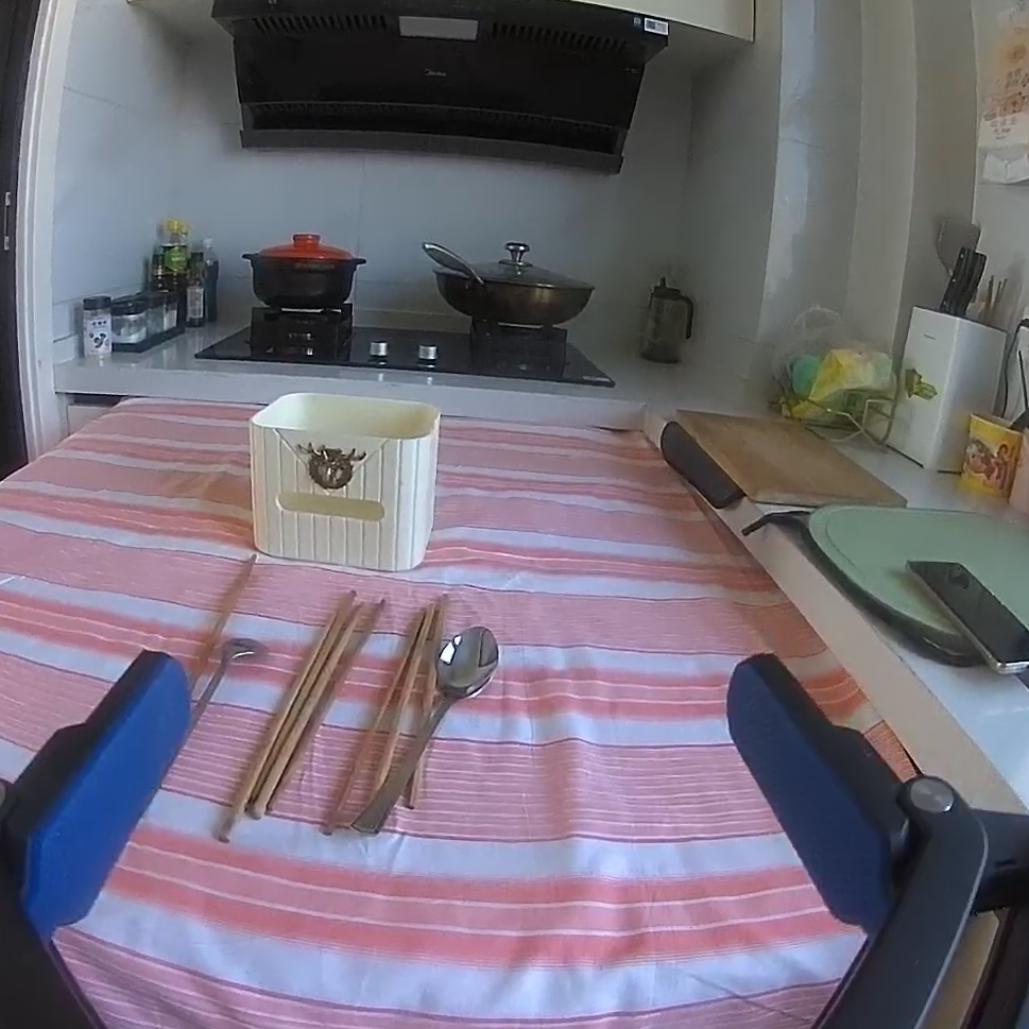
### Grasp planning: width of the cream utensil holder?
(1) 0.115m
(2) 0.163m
(2)

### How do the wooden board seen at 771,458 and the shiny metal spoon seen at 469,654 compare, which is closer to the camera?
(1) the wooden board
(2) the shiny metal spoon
(2)

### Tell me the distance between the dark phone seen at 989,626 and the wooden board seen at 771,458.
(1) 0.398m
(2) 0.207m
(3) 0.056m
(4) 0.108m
(1)

